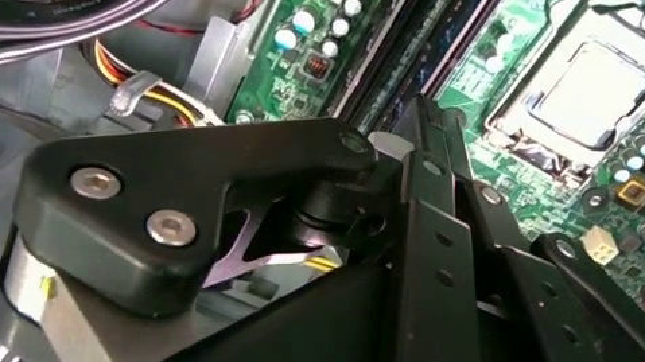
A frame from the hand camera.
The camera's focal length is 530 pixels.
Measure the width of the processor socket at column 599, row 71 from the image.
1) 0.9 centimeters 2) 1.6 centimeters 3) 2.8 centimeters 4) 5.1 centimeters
4
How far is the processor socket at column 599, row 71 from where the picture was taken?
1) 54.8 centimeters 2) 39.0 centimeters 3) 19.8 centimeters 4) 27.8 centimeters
3
